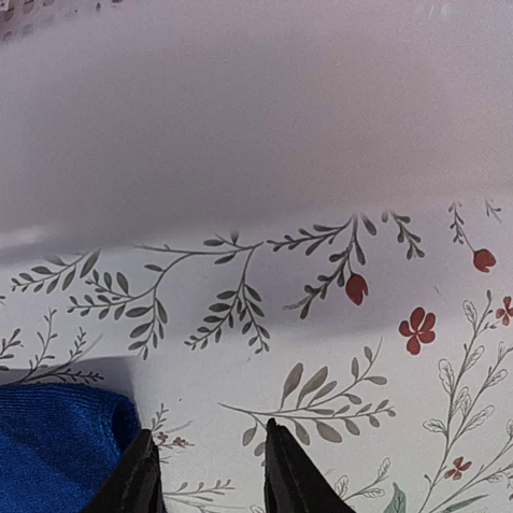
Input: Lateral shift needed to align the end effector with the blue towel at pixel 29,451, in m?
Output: left by 0.077 m
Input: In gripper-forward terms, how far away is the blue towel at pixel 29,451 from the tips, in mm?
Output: 19 mm
